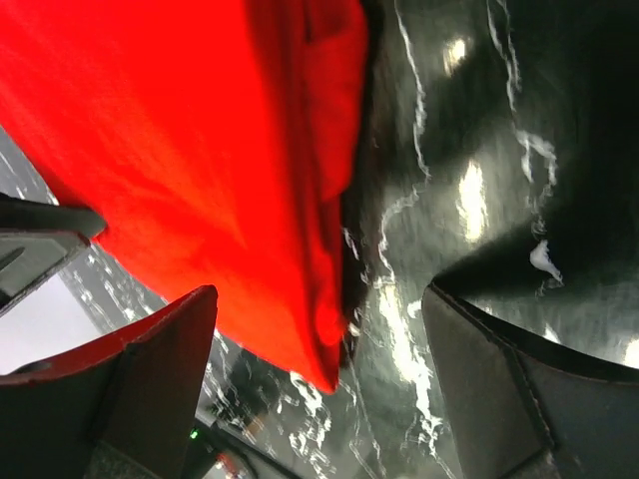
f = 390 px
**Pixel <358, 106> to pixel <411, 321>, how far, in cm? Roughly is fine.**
9 cm

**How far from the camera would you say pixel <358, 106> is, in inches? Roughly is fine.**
5 in

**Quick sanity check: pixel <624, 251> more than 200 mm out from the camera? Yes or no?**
no

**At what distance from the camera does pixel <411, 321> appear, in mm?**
168 mm

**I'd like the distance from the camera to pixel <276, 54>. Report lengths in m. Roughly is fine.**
0.12 m

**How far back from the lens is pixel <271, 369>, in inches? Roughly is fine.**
12 in

